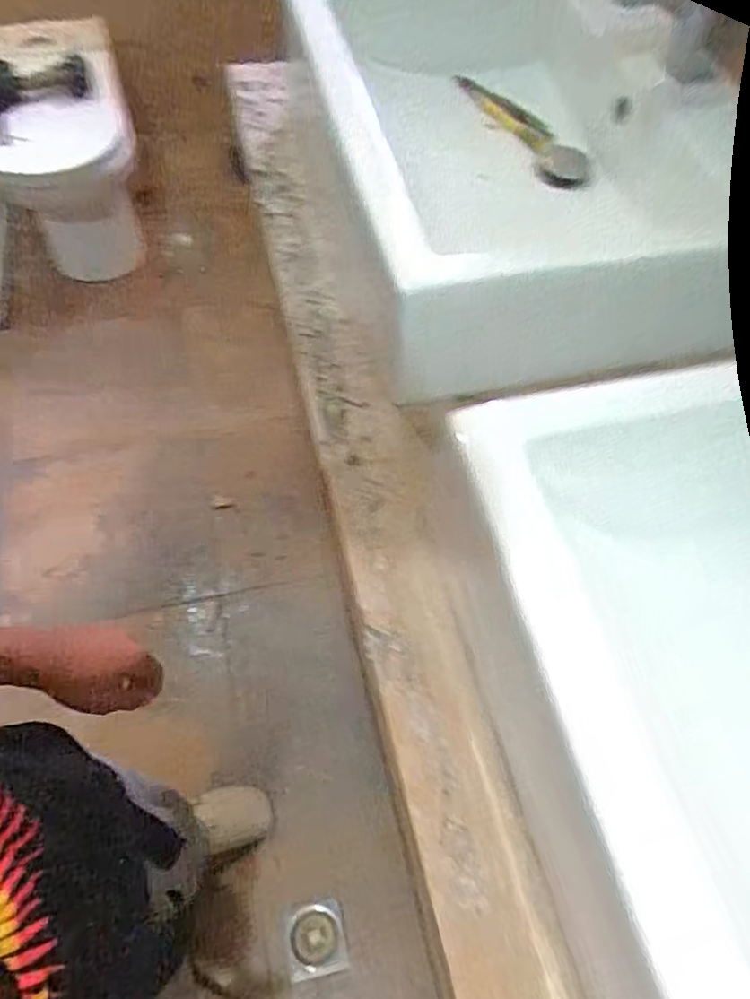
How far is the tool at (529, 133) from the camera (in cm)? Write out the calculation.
Edge pixels: (453, 80), (589, 183)
Real span across the line of sight ~ 22.9 cm
Apparent span = sqrt((589 - 453)**2 + (183 - 80)**2) = 171 px
Focal length ~ 610 px
Distance from the camera = focal length * real span / apparent span = 610 * 22.9 / 171 = 81.7 cm
